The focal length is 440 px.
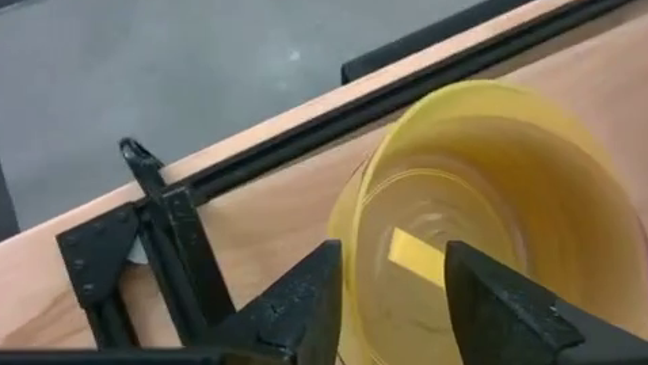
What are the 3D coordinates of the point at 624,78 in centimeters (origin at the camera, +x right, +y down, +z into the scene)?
(16.7, -5.8, 23.0)

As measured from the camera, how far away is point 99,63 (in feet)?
4.512

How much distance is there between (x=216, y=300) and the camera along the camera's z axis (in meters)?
0.178

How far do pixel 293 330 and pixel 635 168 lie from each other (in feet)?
0.754

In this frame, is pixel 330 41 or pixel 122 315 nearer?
pixel 122 315

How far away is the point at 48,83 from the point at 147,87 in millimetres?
301

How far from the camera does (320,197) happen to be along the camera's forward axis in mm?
234

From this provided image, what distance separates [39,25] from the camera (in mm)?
1416

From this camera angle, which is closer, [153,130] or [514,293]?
[514,293]

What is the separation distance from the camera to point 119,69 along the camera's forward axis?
136.6cm

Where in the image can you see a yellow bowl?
(500, 232)

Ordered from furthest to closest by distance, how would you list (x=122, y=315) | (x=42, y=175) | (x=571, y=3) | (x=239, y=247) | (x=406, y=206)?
(x=42, y=175)
(x=571, y=3)
(x=122, y=315)
(x=239, y=247)
(x=406, y=206)

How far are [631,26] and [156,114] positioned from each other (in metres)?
1.278

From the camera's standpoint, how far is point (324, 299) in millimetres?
76

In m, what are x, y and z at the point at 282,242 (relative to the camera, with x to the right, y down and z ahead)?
(-0.021, 0.031, 0.230)

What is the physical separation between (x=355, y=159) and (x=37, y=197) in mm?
1332

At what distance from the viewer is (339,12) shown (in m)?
1.364

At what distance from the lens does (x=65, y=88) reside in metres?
1.361
